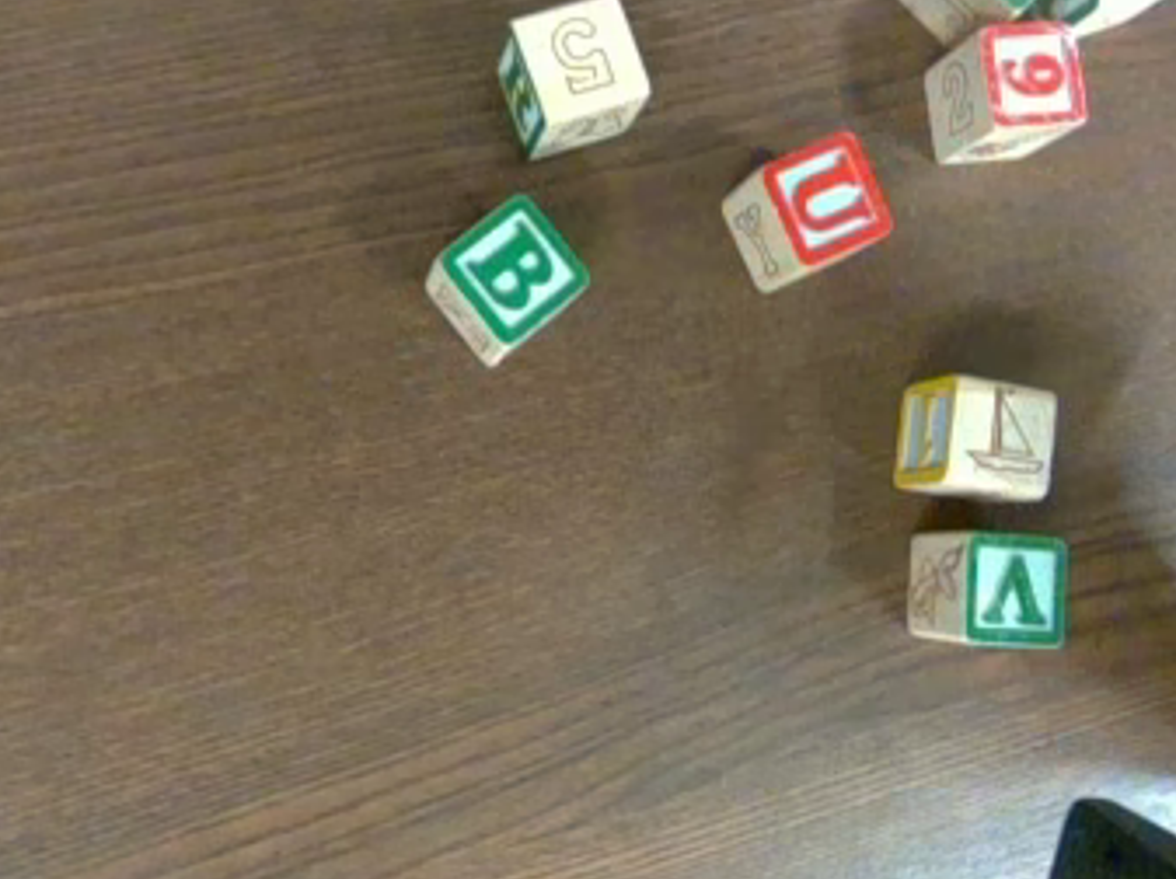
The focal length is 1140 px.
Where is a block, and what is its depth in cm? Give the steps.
Position in the image: (574, 71)
Edges: (508, 97), (637, 54)
Span in the image = sqrt((637 - 508)^2 + (97 - 54)^2) = 136 px
True span: about 3.6 cm
Distance = focal length * true span / span in the image = 1140 * 3.6 / 136 = 30.2 cm
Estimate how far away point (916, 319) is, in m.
0.341
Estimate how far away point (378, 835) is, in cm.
30.4
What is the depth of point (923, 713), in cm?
33.1
